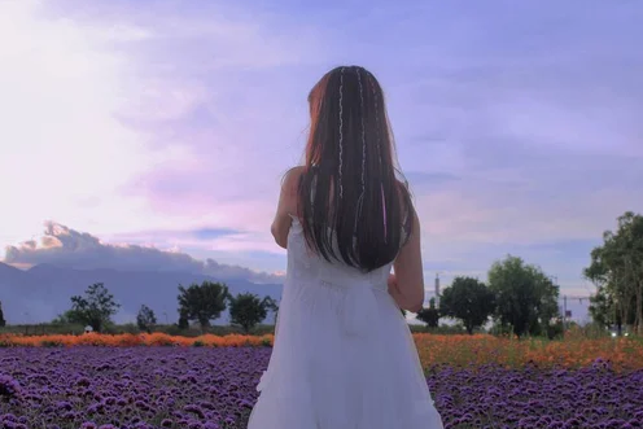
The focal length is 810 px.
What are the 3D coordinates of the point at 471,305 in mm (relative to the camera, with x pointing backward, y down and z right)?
(-53349, 6036, 9961)

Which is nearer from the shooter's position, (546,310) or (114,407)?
(114,407)

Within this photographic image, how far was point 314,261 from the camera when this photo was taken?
3432 mm

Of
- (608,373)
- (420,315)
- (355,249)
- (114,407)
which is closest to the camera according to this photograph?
(355,249)

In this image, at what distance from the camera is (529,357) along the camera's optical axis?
13.3 metres

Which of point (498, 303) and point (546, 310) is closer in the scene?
point (498, 303)

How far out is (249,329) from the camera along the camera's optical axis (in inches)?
1229

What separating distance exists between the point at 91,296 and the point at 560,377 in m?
21.9

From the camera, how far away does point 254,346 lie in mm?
20056

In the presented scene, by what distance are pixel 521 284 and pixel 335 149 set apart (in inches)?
2315

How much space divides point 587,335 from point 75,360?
544 inches

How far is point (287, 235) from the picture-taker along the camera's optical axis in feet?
11.6

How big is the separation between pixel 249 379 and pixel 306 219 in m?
6.36

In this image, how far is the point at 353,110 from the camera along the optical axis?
3.43m

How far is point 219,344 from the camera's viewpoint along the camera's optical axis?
20.3 meters

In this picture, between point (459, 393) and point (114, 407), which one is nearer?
point (114, 407)

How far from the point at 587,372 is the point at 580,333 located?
1070cm

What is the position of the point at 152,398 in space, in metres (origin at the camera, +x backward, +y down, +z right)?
(-6.63, 1.50, -1.38)

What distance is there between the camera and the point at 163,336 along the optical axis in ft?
67.4

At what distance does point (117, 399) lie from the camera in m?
5.76

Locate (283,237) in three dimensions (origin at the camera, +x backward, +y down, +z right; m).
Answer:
(-3.53, 0.10, -0.17)

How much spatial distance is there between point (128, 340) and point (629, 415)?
549 inches

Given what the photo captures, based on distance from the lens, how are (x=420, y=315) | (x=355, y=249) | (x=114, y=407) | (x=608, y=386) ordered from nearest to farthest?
(x=355, y=249) < (x=114, y=407) < (x=608, y=386) < (x=420, y=315)
